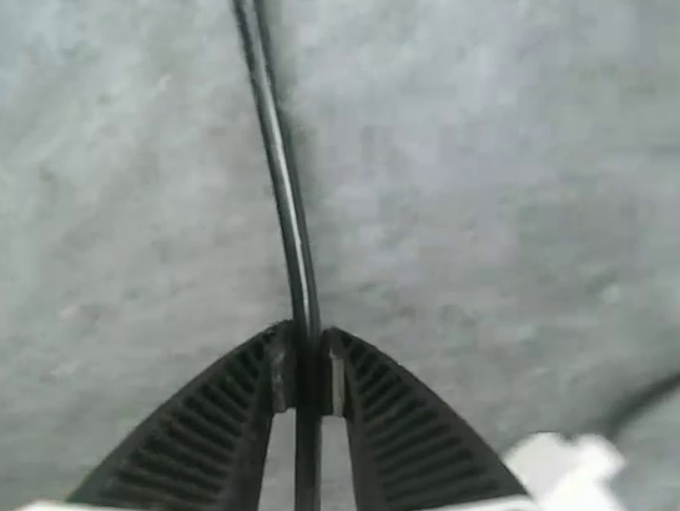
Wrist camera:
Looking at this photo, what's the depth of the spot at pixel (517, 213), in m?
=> 0.131 m.
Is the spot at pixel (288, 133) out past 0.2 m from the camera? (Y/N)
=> N.
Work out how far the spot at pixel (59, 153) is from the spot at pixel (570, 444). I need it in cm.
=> 15.1 cm.
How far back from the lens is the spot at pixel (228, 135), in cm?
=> 11.1 cm.
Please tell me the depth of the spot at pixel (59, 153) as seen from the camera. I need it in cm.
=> 10.6 cm.
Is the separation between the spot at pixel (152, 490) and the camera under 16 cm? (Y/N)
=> Y.
